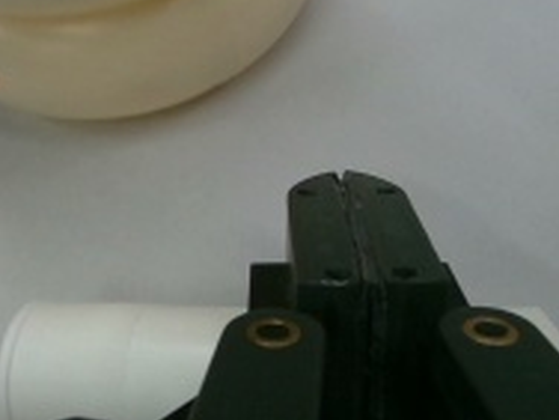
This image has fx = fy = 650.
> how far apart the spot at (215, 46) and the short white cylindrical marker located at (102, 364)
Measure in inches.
Around 3.0 inches.
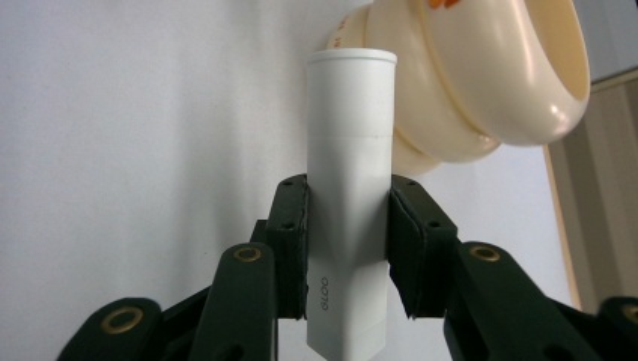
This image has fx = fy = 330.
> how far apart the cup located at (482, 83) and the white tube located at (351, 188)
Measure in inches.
Around 2.8 inches.
